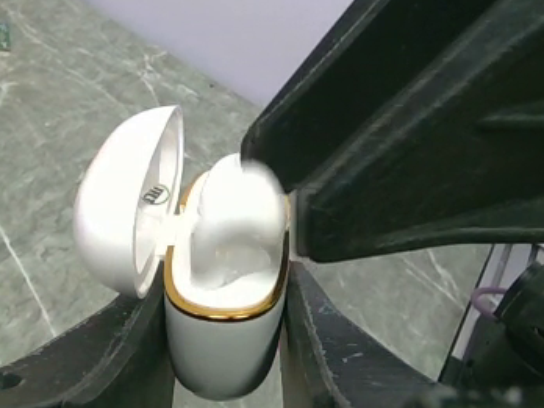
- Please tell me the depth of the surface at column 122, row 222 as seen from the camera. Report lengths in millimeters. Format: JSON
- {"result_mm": 102}
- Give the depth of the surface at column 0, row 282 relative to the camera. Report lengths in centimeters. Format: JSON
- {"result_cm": 43.0}
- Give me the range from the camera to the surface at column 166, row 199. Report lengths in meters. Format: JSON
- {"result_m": 0.123}
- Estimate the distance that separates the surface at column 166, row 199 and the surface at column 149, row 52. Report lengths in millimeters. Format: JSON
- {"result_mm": 726}
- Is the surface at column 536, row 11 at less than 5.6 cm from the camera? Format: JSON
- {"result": false}
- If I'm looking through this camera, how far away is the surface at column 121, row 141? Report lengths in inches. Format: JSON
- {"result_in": 4.5}
